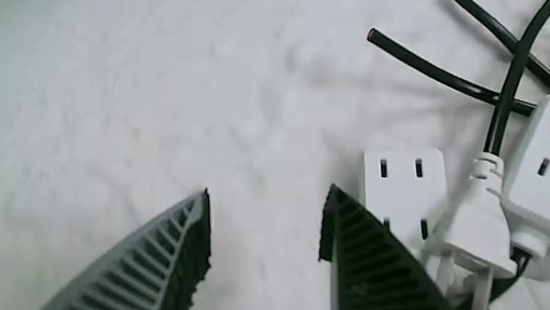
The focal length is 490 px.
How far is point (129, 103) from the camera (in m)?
0.214
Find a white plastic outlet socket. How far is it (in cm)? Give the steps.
Pixel: (544, 179)
Edge pixels: (542, 100), (542, 256)
Size in pixels = 256 - 100 = 156 px
True size ≈ 4.9 cm
Distance = focal length * true size / size in pixels = 490 * 4.9 / 156 = 15.4 cm
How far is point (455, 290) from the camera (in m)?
0.146
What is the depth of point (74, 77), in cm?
22.8
